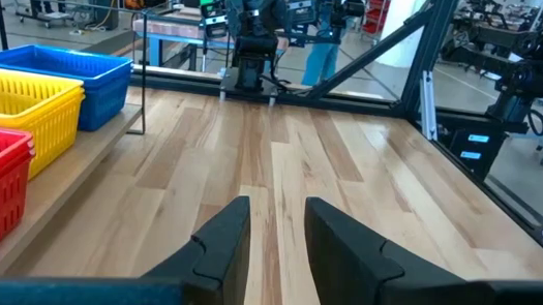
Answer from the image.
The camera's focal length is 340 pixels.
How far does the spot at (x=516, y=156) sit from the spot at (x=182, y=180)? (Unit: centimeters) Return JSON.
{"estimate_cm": 297.4}
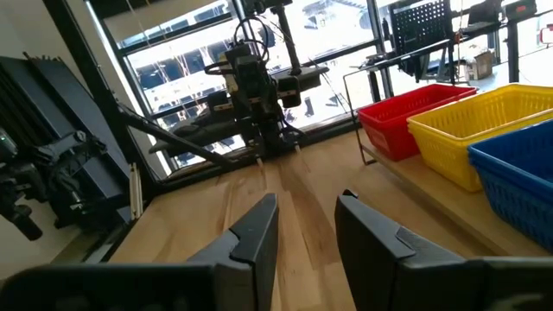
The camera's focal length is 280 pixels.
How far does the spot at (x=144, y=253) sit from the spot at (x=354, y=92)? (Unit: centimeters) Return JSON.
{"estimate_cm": 328.7}
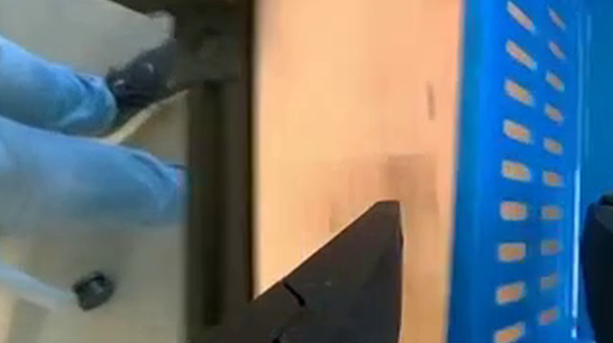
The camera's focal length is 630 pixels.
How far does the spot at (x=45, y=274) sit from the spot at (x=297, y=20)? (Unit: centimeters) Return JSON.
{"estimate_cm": 122.8}
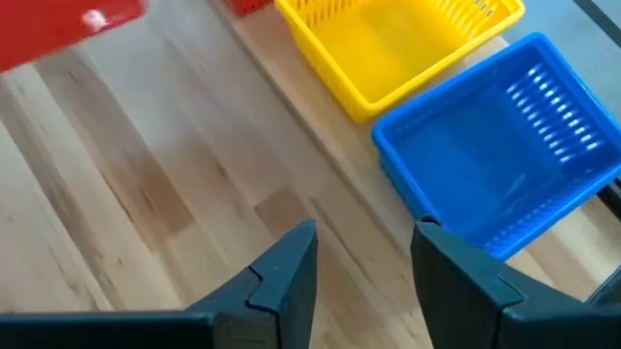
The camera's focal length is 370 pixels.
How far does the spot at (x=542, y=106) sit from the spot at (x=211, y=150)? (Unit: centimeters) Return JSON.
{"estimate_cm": 28.4}
